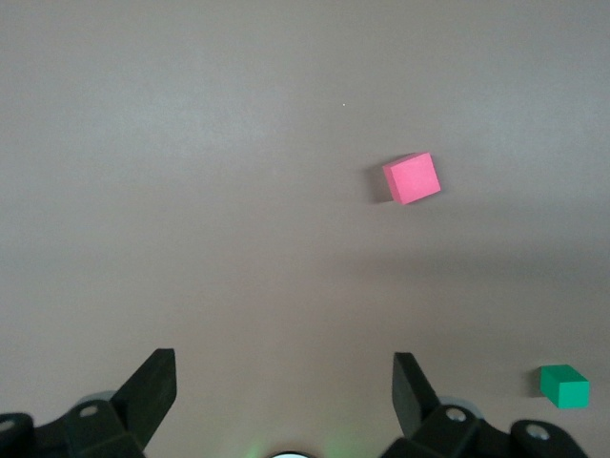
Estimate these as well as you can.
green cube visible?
yes
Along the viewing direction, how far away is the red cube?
21.0 inches
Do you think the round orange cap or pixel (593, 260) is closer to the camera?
I can't answer that: there isn't a round orange cap in the photo.
